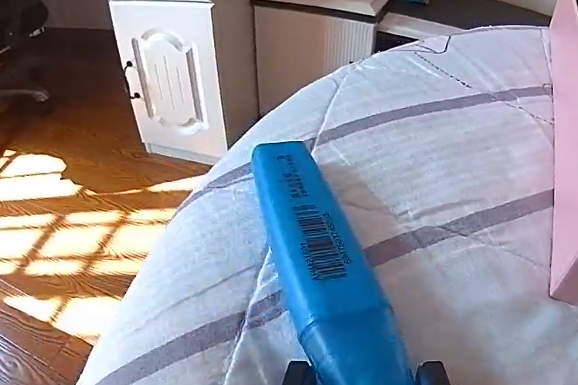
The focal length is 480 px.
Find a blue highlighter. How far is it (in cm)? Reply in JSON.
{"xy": [342, 315], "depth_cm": 11.7}
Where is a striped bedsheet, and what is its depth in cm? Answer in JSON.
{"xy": [429, 137], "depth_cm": 18.9}
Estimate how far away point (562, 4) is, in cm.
25.4
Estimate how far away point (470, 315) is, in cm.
13.8
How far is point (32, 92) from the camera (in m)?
1.297
